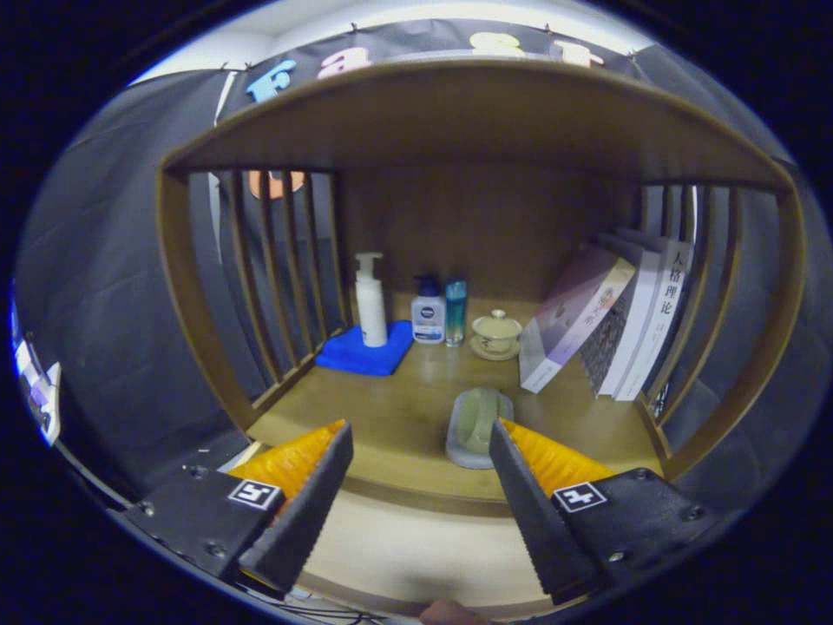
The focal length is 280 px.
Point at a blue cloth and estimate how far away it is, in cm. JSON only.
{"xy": [346, 357], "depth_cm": 43.3}
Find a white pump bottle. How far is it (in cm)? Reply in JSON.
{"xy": [370, 289], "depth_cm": 44.9}
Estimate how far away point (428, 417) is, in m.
0.335
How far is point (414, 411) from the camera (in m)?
0.347
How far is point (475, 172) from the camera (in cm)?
38.2
